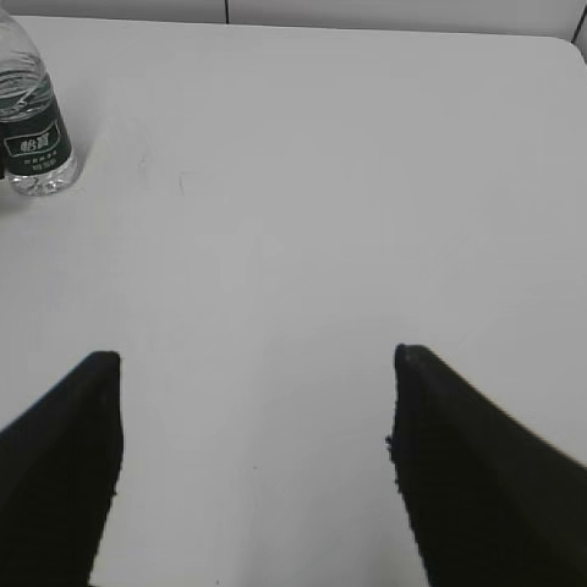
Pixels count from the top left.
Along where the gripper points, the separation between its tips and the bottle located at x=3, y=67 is 0.34 m.
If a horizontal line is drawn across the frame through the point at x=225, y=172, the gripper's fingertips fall below it.
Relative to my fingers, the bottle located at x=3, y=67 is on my left.
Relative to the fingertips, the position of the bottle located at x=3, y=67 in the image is higher.
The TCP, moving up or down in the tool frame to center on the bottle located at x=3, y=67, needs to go 0.03 m up.
